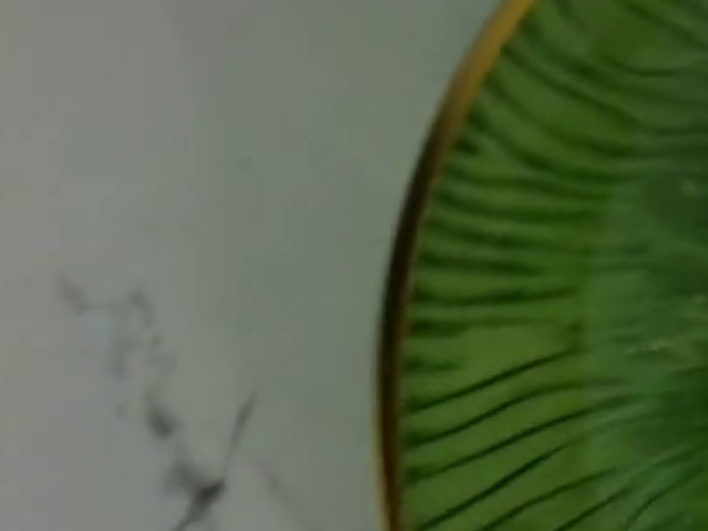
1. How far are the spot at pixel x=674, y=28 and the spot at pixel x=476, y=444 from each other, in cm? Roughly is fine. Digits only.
6
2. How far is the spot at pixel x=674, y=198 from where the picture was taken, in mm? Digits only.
216
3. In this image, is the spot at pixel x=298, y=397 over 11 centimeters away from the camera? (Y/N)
Y
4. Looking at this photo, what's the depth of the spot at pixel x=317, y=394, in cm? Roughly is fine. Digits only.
23
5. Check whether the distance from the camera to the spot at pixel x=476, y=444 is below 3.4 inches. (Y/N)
N
